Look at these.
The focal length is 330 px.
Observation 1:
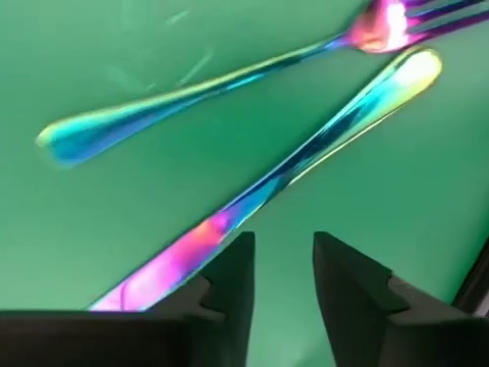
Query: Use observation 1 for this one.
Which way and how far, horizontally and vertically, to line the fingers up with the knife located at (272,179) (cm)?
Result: 0.1 centimetres left and 0.4 centimetres up.
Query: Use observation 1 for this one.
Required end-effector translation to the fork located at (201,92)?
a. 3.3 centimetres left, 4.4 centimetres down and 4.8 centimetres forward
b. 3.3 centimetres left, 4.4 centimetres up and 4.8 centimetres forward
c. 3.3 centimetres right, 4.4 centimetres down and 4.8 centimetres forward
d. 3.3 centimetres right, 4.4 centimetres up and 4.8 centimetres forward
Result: b
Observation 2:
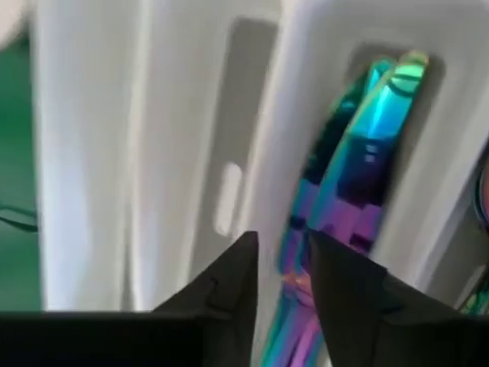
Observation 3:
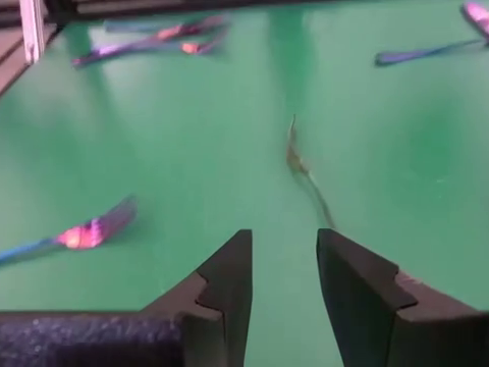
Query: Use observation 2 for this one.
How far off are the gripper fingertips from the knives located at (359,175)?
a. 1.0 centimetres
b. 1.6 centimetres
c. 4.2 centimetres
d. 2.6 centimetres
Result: c
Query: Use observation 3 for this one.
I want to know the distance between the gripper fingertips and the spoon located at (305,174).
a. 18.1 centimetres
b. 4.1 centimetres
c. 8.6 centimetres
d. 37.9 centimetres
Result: a
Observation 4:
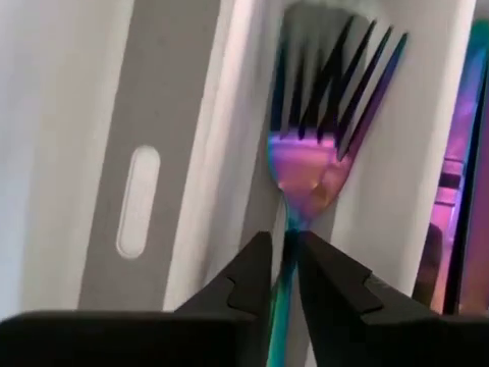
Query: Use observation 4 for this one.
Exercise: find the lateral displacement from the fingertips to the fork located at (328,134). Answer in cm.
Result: 1.3 centimetres right.
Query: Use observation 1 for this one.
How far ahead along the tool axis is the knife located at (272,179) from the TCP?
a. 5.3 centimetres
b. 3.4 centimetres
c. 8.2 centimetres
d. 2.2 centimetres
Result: a
